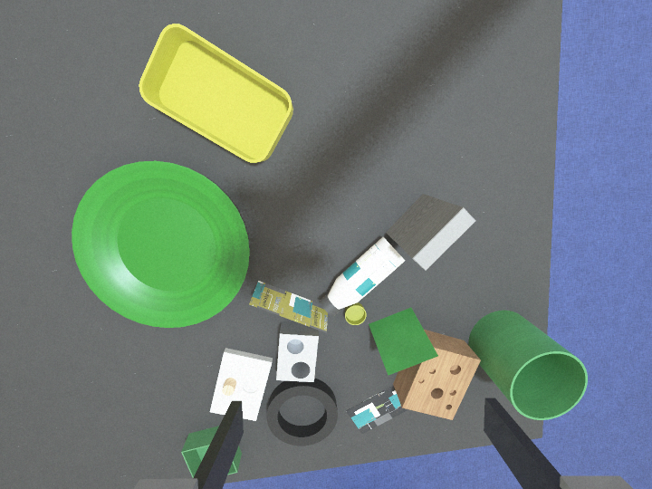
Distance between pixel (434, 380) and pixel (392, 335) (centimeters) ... 8.7
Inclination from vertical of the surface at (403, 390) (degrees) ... 1
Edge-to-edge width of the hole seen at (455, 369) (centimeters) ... 1.6
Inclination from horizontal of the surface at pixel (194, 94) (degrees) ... 0
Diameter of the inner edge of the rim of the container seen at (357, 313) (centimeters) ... 2.9
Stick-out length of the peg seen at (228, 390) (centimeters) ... 1.8
